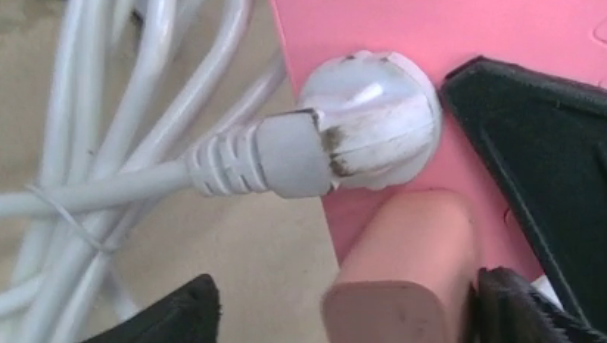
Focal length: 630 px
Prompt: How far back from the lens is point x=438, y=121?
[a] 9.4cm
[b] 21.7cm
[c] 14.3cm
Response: c

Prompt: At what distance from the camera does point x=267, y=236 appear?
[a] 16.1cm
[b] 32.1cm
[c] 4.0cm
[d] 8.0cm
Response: b

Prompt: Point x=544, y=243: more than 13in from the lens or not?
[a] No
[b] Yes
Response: a

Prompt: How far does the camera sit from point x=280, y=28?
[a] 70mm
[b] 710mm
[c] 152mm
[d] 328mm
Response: c

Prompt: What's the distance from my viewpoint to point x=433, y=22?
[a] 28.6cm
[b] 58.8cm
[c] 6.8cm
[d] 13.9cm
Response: d

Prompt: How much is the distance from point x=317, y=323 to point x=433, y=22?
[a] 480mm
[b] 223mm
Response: b

